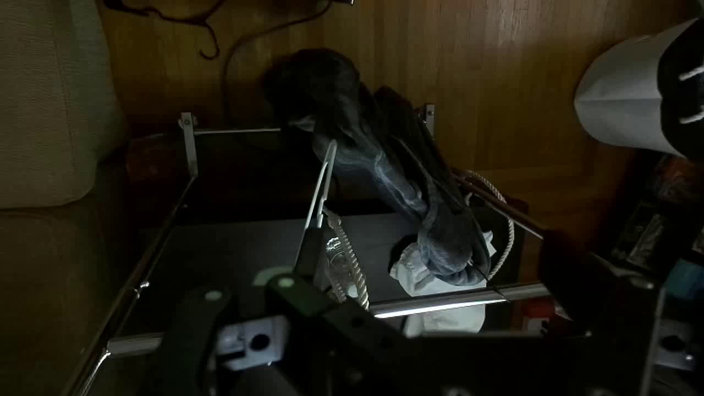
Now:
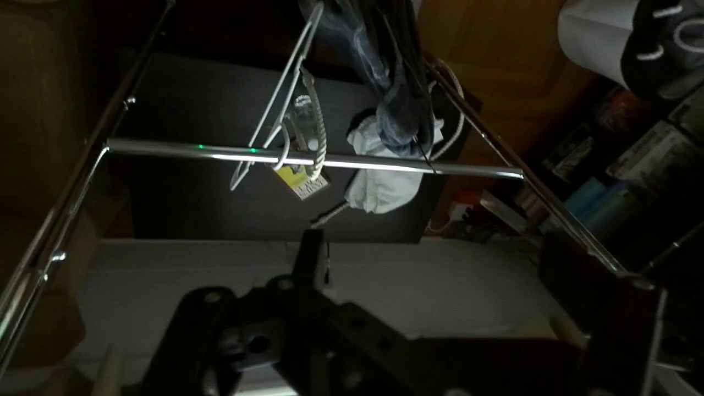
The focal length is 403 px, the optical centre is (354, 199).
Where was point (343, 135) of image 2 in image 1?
[384, 271]
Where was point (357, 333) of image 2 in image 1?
on the gripper
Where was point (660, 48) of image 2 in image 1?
[702, 108]
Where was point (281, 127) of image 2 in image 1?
hidden
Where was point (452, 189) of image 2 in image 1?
[522, 303]
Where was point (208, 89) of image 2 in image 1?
[234, 252]
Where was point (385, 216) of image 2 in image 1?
hidden
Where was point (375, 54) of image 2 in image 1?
[402, 178]
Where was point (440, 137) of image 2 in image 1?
[493, 251]
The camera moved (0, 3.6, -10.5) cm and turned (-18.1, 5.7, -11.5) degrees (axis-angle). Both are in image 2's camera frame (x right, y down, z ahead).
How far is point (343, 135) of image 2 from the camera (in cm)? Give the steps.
In image 1: (384, 271)
Lens distortion: small
With the camera's turn undone = (384, 271) rotated by (18.1, -5.7, 11.5) degrees = (342, 144)
Parallax in y = 144 − 135 = 9 px, too small to triangulate
Depth ≈ 110.1 cm
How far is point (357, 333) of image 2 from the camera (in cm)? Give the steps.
In image 1: it moves with the camera, so can't triangulate
Depth ≈ 8.7 cm
